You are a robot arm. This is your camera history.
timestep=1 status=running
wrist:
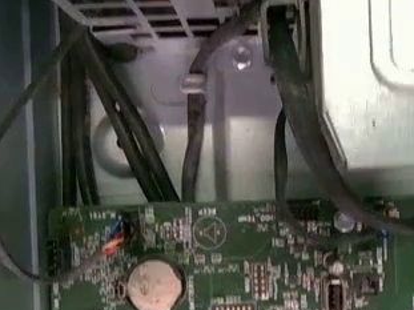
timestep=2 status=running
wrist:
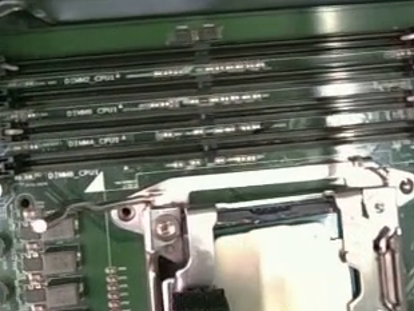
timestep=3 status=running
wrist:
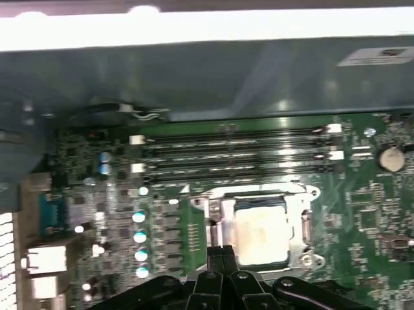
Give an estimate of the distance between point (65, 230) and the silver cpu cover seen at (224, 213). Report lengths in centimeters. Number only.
12
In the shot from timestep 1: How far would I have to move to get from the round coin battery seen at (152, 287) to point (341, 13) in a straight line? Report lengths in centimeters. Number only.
12
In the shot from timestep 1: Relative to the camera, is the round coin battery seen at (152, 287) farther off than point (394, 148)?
Yep.
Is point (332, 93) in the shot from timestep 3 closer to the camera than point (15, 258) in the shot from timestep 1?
Yep.
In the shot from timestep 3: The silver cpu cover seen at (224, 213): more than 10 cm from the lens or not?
Yep.
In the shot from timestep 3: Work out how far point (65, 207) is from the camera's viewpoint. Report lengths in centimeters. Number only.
19
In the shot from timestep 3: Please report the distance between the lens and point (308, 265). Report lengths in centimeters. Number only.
20
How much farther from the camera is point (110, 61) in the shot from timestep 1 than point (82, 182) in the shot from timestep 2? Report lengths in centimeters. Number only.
5
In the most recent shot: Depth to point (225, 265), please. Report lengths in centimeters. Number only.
13
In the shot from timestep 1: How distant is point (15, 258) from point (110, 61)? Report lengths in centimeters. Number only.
8
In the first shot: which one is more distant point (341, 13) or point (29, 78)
point (29, 78)
